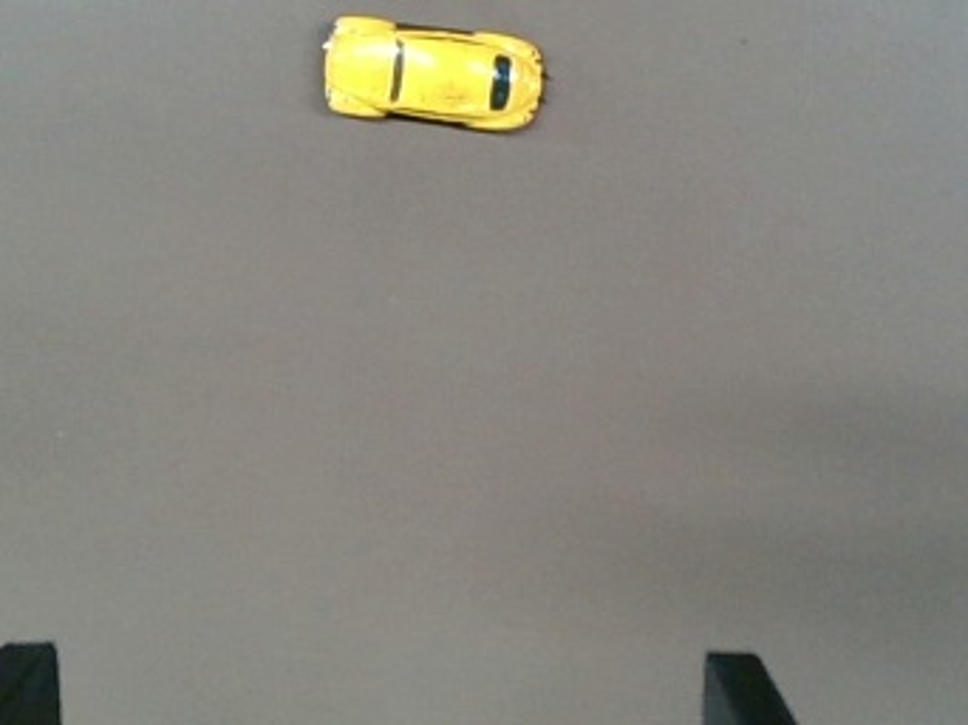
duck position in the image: not found
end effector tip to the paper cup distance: no paper cup in this image
